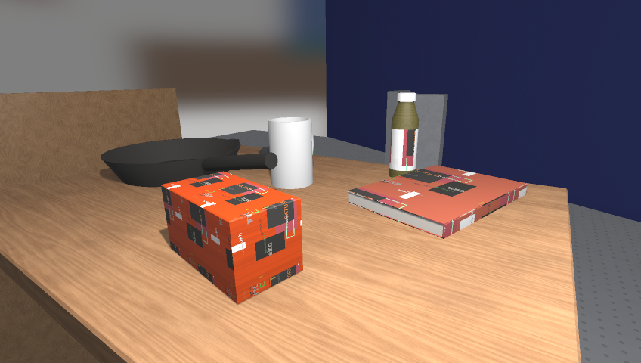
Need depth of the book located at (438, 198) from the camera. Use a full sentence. From the lens, the book located at (438, 198) is about 429 millimeters away.
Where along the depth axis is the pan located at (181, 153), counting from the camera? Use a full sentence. The camera sees the pan located at (181, 153) at a depth of 729 millimeters.
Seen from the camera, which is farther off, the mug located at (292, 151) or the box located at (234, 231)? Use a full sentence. Seen from the camera, of the mug located at (292, 151) and the box located at (234, 231) the further one is the mug.
